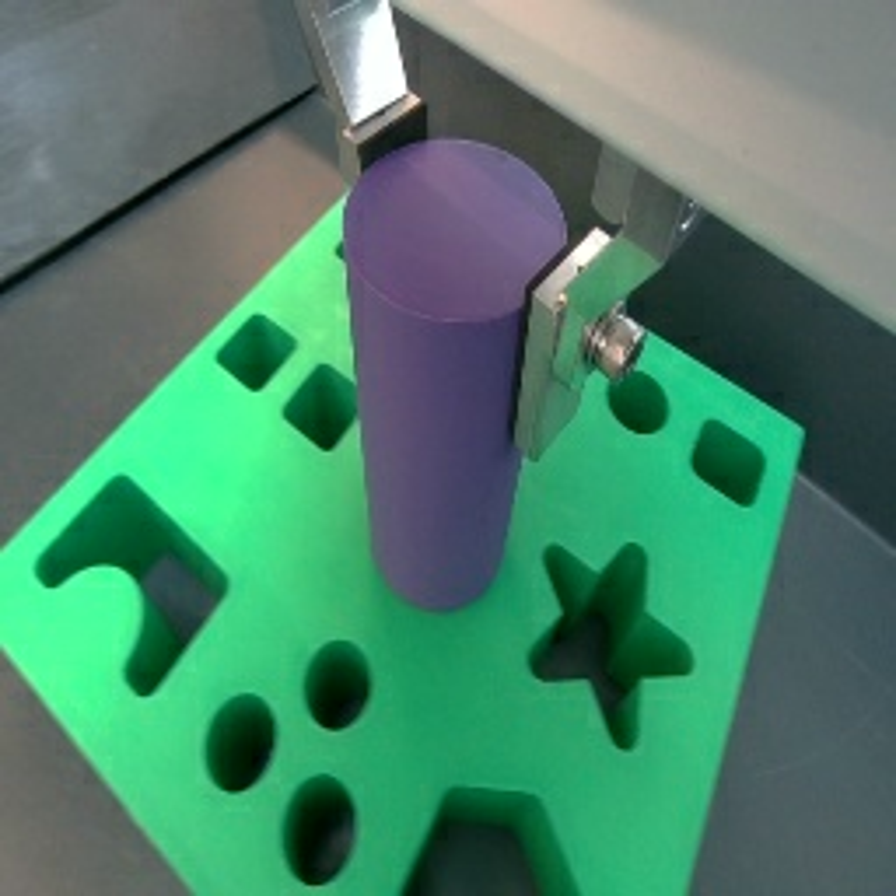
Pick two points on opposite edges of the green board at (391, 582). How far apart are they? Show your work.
Actual size ≈ 24.9 cm
Edges: (57, 495), (744, 674)
Size in pixels = √((744 − 57)² + (674 − 495)²) = 710 px
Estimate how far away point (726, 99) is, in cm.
6.5
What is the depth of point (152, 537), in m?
0.23
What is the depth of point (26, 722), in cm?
21.3
